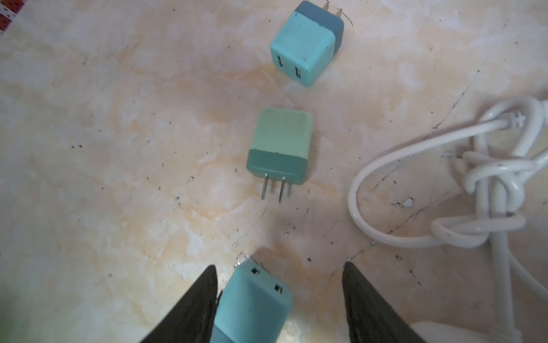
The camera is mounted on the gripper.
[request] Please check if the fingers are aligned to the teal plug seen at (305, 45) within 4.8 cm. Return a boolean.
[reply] False
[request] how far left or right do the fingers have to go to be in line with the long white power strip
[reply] 10.6 cm right.
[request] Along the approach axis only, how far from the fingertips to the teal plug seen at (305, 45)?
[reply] 10.5 cm.
